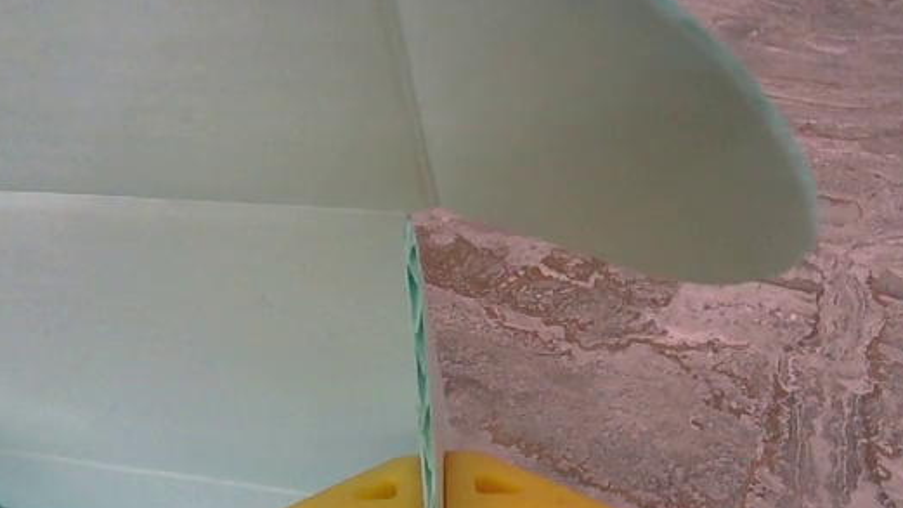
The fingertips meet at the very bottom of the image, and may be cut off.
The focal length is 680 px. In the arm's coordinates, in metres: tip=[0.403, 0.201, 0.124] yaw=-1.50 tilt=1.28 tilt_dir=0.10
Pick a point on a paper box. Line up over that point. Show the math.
Paper box: pixel (134, 306)
Going straight down, the gripper lands at: (438, 492)
Gap right in the image: about -0.043 m
Gap up in the image: about 0.023 m
Image right, in the arm's axes = (cos(yaw), sin(yaw)) = (cos(-1.50), sin(-1.50)) = (0.071, -0.997)
Image up, in the arm's axes = (-sin(yaw), cos(yaw)) = (0.997, 0.071)
Move = gap right * image right + gap up * image up = -0.043 * (0.071, -0.997) + 0.023 * (0.997, 0.071) = (0.020, 0.045) m
Goal = tip + move = (0.403, 0.201) + (0.020, 0.045) = (0.423, 0.246) m
Length of the move = sqrt(0.020^2 + 0.045^2) = 0.049 m
Lined up before the move (within 0.02 m)? 0.049 >= 0.02, so no
